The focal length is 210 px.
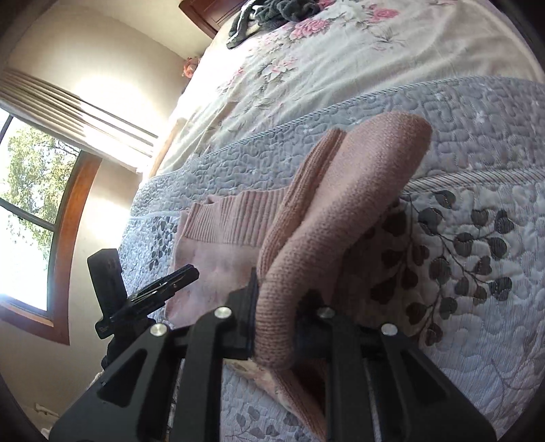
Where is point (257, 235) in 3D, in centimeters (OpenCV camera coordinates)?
(-1.9, 1.8, 25.3)

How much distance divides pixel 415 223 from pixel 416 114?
145 mm

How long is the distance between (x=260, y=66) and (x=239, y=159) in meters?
0.358

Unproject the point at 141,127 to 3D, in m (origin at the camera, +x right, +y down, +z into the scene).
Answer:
(-0.976, -0.702, 1.215)

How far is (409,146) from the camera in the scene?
7.0 cm

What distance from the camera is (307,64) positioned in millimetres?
388

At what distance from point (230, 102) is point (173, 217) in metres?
0.366

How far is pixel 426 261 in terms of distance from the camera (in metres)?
0.153

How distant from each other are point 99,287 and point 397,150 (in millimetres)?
321

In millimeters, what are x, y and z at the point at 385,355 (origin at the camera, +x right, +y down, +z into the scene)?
(38, 46, 52)

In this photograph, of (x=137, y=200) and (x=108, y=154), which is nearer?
(x=137, y=200)

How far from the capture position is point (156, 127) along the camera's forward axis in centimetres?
131.5

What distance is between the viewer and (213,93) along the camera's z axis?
2.197 ft

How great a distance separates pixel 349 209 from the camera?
0.255 feet

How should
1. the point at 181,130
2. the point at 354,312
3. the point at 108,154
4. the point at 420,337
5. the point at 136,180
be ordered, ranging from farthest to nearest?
1. the point at 136,180
2. the point at 108,154
3. the point at 181,130
4. the point at 354,312
5. the point at 420,337

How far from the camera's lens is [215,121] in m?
0.542

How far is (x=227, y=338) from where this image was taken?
0.068 m

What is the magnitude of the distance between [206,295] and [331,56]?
0.553 metres

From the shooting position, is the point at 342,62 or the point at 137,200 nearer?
the point at 342,62

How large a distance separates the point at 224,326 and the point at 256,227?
0.188 m

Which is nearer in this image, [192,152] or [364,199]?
[364,199]

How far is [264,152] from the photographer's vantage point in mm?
393

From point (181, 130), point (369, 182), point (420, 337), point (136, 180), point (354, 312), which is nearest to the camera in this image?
point (369, 182)
